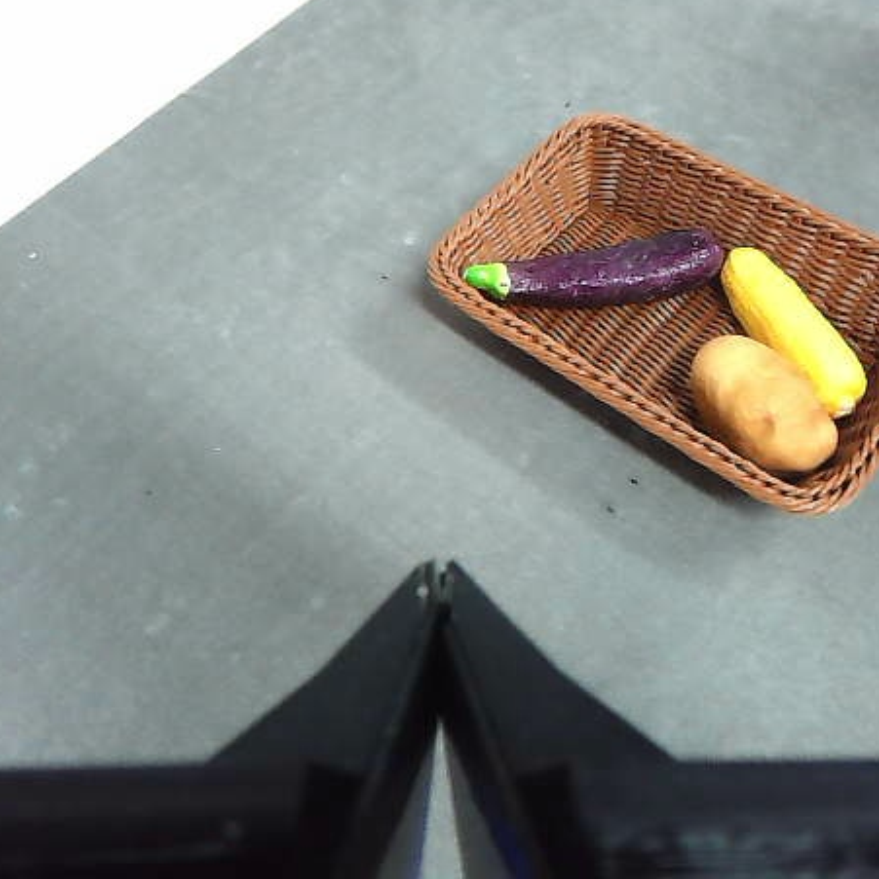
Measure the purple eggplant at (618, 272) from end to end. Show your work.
Actual size ≈ 15.8 cm
Edge pixels: (489, 295), (723, 255)
Size in the image = sqrt((723 - 489)^2 + (295 - 255)^2) = 237 px
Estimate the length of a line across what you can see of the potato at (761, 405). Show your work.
Actual size ≈ 9.2 cm
Edge pixels: (692, 363), (834, 449)
Size in the image = sqrt((834 - 692)^2 + (449 - 363)^2) = 166 px
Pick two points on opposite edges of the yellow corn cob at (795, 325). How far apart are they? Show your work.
Actual size ≈ 3.8 cm
Edge pixels: (773, 347), (815, 306)
Size in the image = sqrt((815 - 773)^2 + (347 - 306)^2) = 59 px
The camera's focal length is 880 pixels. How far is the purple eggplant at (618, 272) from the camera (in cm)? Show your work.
Depth = focal length * actual size / size in the image = 880 * 15.8 / 237 = 58.7 cm
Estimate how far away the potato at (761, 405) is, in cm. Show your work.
Depth = focal length * actual size / size in the image = 880 * 9.2 / 166 = 48.8 cm
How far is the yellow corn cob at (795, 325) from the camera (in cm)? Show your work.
Depth = focal length * actual size / size in the image = 880 * 3.8 / 59 = 56.7 cm
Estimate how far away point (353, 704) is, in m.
0.088
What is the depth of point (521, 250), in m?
0.641
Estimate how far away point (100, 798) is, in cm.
5.4
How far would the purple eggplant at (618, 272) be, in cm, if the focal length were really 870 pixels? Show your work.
Depth = focal length * actual size / size in the image = 870 * 15.8 / 237 = 58.0 cm
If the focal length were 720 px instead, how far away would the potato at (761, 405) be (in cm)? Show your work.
Depth = focal length * actual size / size in the image = 720 * 9.2 / 166 = 39.9 cm
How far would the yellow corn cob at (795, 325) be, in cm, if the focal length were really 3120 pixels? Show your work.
Depth = focal length * actual size / size in the image = 3120 * 3.8 / 59 = 200.9 cm
